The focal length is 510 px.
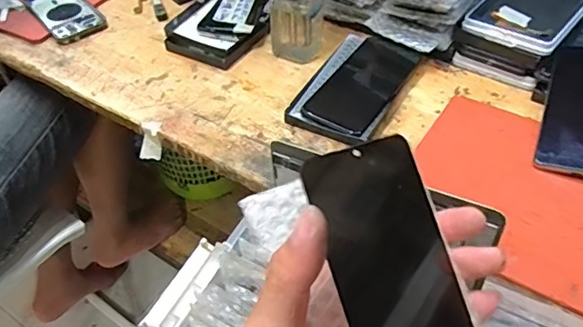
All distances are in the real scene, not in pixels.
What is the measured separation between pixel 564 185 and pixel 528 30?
188mm

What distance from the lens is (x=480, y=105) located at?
1.866 feet

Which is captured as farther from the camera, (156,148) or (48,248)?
(48,248)

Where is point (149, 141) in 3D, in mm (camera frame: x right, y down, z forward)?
(-164, -26, 567)

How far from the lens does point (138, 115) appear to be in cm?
57.9

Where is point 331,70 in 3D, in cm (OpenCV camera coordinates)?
(4.5, -11.0, 59.8)

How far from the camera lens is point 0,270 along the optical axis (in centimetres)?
76.8

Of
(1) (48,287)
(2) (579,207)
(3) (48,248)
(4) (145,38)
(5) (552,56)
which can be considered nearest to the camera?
(2) (579,207)

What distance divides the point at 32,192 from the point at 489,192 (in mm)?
614

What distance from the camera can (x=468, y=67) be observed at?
0.62m

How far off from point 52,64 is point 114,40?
3.50 inches

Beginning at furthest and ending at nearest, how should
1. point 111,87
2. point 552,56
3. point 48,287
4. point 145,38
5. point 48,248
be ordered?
point 48,287
point 48,248
point 145,38
point 111,87
point 552,56

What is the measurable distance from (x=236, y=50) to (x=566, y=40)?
1.248ft

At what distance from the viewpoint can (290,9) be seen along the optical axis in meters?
0.61

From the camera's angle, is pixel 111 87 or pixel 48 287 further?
pixel 48 287

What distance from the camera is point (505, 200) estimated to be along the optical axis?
18.39 inches

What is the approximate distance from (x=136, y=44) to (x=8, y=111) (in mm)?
222

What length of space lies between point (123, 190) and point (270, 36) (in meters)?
0.55

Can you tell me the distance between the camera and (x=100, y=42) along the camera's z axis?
2.232 ft

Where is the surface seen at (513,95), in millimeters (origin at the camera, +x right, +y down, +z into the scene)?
(244, -76, 579)

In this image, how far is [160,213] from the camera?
1132 mm

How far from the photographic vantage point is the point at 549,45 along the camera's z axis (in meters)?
0.55
